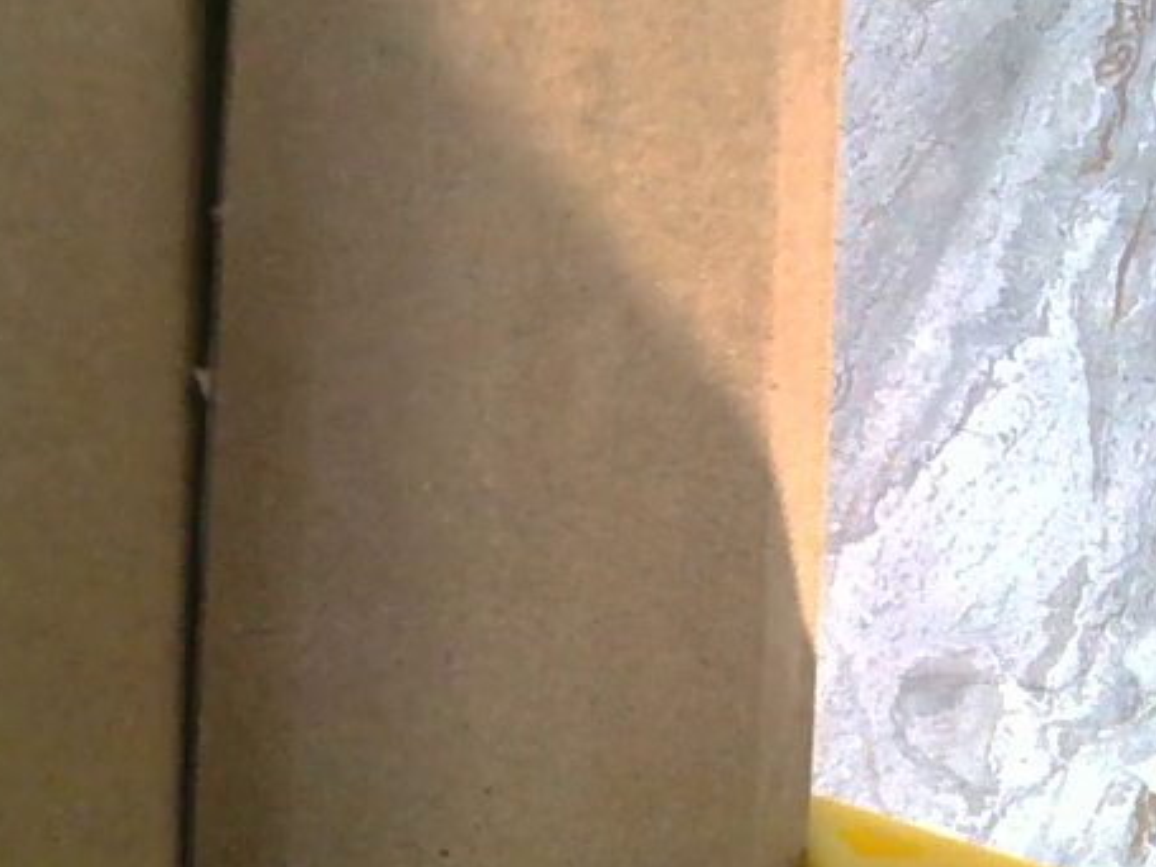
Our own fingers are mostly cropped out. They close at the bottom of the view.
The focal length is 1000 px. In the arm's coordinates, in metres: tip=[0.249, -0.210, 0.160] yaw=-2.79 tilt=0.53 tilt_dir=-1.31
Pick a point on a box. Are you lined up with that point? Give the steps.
Box: pixel (417, 505)
Where the gripper would land: (495, 857)
Offset right in the image ~ -0.006 m
Offset up in the image ~ 0.032 m
Image right, in the arm's axes = (cos(yaw), sin(yaw)) = (cos(-2.79), sin(-2.79)) = (-0.939, -0.344)
Image up, in the arm's axes = (-sin(yaw), cos(yaw)) = (0.344, -0.939)
Move = offset right * image right + offset up * image up = -0.006 * (-0.939, -0.344) + 0.032 * (0.344, -0.939) = (0.017, -0.028) m
New position = tip + move = (0.249, -0.210) + (0.017, -0.028) = (0.266, -0.238) m
Length of the move = sqrt(0.017**2 + (-0.028)**2) = 0.033 m
Lined up (within 0.02 m)? 0.033 >= 0.02, so no
